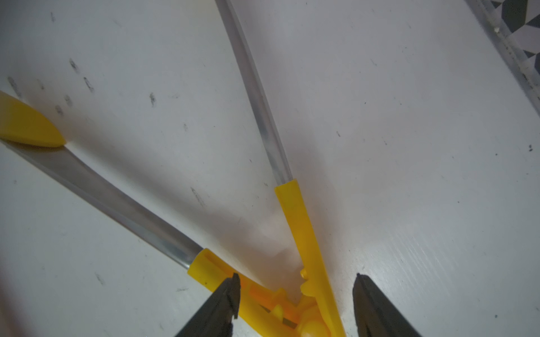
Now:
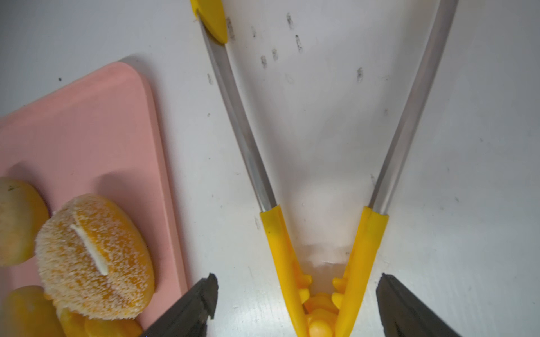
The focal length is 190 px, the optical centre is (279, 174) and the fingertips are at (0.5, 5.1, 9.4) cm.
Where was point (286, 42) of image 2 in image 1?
[76, 87]
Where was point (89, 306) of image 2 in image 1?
out of view
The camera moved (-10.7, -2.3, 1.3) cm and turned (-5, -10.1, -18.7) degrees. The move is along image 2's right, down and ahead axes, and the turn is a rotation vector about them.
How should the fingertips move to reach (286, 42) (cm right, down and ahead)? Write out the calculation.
Same point in image 1: (76, 87)
Lens distortion: small
Corrected for the turn = (76, 87) rotated by (5, 10.1, 18.7) degrees = (163, 29)
Disparity in x = 163 - 286 = -123 px
Pixels from centre = 163 - 279 = -116 px
Depth = (focal length * move right - pixels from centre * move ahead) / disparity = (190 * (-10.7) - (-116) * 1.3) / (-123) = (-2033 - (-150.8)) / (-123) = -1882.2 / (-123) = 15.3 cm
Right of the camera: about 0.5 cm
Down from the camera: about -10.0 cm
From the fingertips = (right, down, depth) - fingertips = (0.5, -10.0, 15.3) - (0.5, 5.1, 9.4) = (0.0, -15.1, 5.9) cm
If I closed now, would that point be between the fingertips? no
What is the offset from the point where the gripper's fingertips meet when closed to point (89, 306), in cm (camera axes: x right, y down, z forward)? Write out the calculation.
Same point in image 1: out of view, so can't triangulate
Depth: about 14.1 cm
Right of the camera: about -14.3 cm
Down from the camera: about 9.2 cm
From the fingertips = (right, down, depth) - fingertips = (-14.3, 9.2, 14.1) - (0.5, 5.1, 9.4) = (-14.8, 4.1, 4.7) cm
If I closed now, would that point be between the fingertips? no
